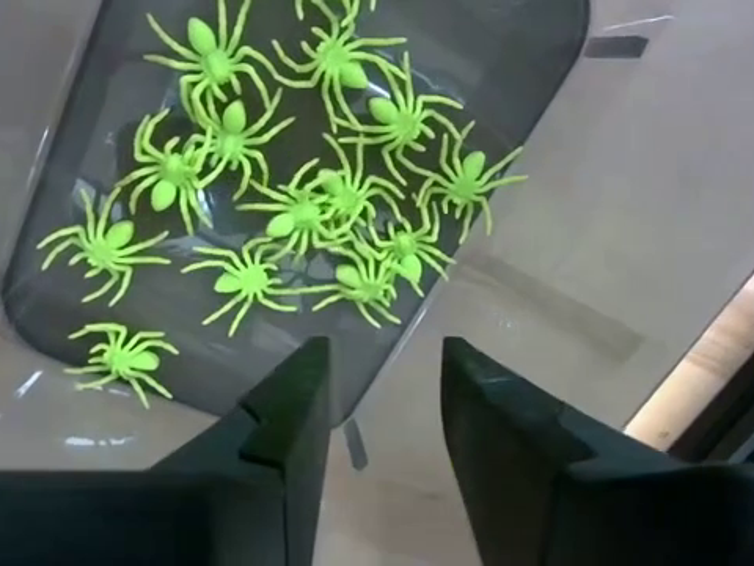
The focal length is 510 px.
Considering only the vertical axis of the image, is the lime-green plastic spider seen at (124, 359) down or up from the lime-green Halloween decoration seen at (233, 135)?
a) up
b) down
b

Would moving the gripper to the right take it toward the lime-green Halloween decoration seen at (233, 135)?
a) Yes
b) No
b

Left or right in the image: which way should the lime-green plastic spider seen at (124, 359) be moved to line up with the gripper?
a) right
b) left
a

